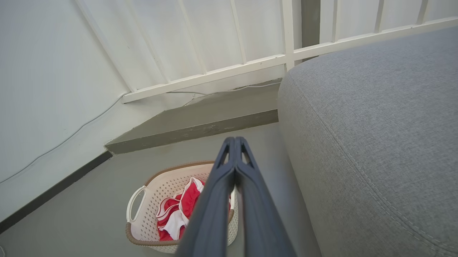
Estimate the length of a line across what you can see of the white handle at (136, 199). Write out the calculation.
True size ≈ 9.7 cm
Edge pixels: (127, 221), (142, 186)
Size in the image = √((142 − 127)² + (221 − 186)²) = 38 px
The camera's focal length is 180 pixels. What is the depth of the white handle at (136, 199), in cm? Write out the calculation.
Depth = focal length × true size / size in the image = 180 × 9.7 / 38 = 45.9 cm
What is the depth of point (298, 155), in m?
0.375
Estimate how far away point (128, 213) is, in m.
0.448
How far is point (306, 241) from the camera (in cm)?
41.6
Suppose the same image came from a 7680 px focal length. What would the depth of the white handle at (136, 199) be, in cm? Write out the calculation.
Depth = focal length × true size / size in the image = 7680 × 9.7 / 38 = 1960.4 cm
